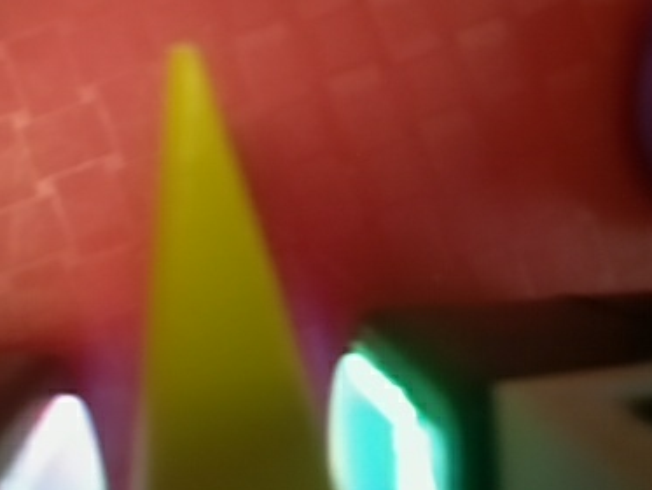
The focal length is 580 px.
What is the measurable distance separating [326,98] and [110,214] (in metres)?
0.029

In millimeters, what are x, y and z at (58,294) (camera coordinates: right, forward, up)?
(-31, 64, -6)

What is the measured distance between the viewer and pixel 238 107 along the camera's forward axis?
67 mm

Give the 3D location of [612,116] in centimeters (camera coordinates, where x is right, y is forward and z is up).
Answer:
(3.6, 7.6, 1.6)

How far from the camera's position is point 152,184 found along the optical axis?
0.065 meters

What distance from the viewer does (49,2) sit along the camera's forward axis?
6.2 cm

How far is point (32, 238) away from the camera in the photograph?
63 millimetres

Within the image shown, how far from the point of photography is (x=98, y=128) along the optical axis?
0.064 meters

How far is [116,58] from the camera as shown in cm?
6.4

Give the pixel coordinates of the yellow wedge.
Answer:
(210,354)

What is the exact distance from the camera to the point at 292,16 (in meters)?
0.068

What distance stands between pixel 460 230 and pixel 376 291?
0.041ft

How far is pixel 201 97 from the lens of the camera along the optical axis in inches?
2.56

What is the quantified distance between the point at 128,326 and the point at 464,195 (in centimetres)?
4.3

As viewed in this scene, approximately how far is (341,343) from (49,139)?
1.66 inches
